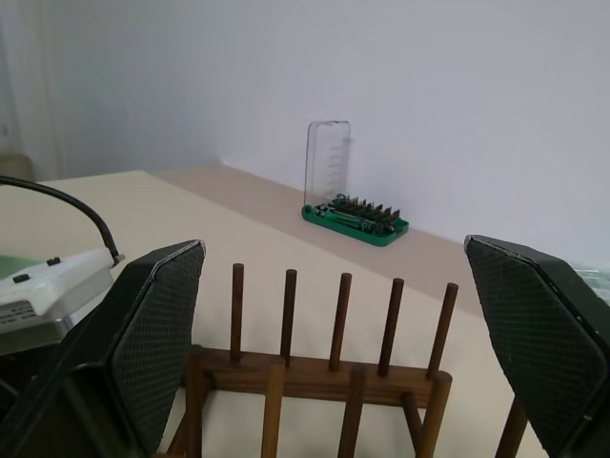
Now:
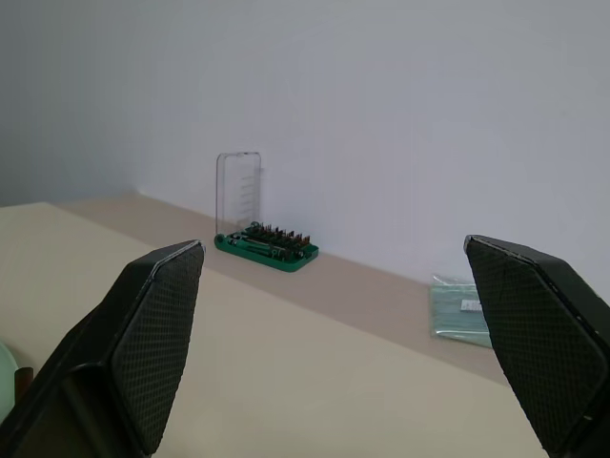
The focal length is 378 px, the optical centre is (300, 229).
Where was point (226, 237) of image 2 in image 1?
[313, 208]
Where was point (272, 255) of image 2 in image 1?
[362, 228]
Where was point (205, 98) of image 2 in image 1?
[293, 65]
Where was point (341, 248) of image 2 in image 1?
[433, 224]
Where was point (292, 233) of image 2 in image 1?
[380, 206]
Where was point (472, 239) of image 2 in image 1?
on the gripper
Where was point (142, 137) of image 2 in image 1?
[228, 107]
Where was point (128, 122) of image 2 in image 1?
[215, 92]
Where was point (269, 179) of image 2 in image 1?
[357, 150]
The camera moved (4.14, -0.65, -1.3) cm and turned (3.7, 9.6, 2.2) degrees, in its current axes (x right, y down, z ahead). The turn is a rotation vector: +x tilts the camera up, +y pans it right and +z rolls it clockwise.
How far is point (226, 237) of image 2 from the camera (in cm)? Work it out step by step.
In image 1: (313, 208)
Lens distortion: small
Without the rotation = (313, 208) rotated by (-3.7, -9.6, -2.2) degrees = (249, 233)
Parallax in x = 249 − 226 = 23 px
Pixels from centre = 249 − 300 = -51 px
Depth = (focal length × move right − pixels from centre × move ahead) / parallax = (378 × 4.14 − (-51) × (-1.3)) / 23 = (1564.92 − 66.3) / 23 = 1498.62 / 23 = 65.2 cm
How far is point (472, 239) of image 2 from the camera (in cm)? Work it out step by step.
In image 1: it moves with the camera, so can't triangulate
Depth ≈ 10.0 cm
